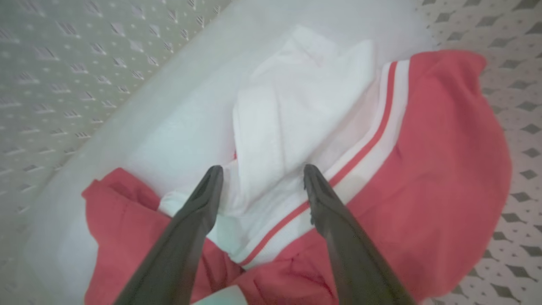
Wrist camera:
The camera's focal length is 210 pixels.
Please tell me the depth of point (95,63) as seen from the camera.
around 0.081m
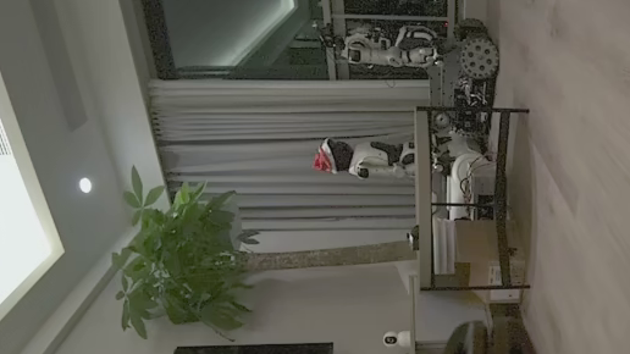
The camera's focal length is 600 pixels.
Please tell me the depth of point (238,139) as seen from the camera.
around 4.359m
